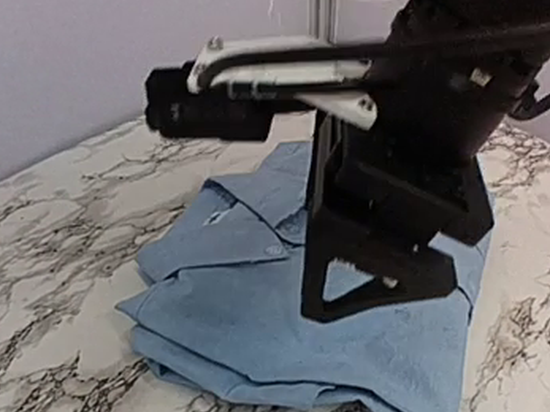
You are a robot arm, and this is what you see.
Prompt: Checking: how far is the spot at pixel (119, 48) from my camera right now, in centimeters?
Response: 60.3 cm.

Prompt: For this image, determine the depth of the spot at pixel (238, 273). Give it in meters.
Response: 0.371 m.

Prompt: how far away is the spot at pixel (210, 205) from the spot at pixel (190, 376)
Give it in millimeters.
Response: 188 mm.

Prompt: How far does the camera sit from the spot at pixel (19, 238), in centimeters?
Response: 45.7 cm.

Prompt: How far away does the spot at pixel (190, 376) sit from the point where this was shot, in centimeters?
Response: 31.4 cm.

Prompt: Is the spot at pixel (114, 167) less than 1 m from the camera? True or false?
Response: True.

